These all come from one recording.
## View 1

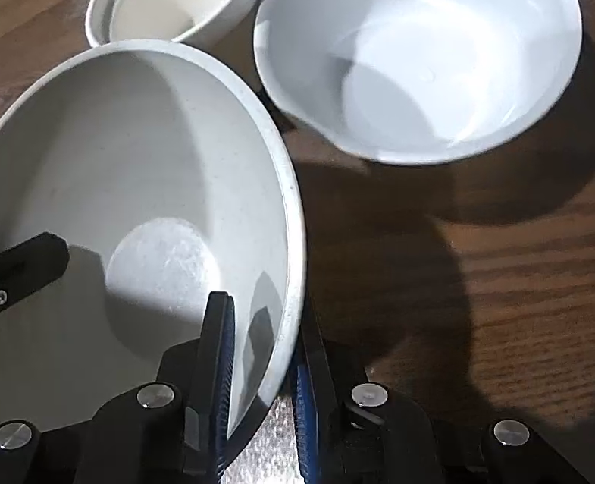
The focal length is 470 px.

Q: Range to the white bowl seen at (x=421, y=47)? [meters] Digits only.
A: 0.182
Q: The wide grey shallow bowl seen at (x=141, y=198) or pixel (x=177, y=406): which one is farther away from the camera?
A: wide grey shallow bowl seen at (x=141, y=198)
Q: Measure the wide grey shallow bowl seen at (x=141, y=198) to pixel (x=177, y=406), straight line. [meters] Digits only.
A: 0.105
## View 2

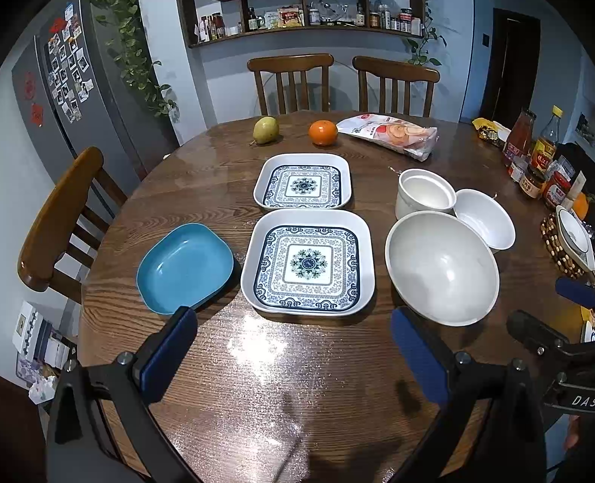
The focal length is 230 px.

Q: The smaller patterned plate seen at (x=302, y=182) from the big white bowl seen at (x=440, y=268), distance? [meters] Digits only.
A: 0.253
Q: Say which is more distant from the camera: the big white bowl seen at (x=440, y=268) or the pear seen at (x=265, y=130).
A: pear
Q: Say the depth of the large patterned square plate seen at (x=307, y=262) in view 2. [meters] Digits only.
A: 0.279
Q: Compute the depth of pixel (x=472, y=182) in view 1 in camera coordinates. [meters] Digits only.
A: 0.168
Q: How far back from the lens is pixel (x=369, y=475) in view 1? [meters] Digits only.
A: 0.071
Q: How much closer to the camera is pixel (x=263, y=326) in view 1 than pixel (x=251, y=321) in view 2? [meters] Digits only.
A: 0.110
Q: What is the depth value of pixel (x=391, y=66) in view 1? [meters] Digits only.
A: 0.185
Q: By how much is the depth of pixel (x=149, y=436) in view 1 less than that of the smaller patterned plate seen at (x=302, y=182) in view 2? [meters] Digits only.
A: 0.307
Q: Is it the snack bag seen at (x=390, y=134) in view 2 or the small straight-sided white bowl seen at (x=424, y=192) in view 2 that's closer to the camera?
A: small straight-sided white bowl
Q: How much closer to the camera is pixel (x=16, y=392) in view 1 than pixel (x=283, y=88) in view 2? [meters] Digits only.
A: 0.895
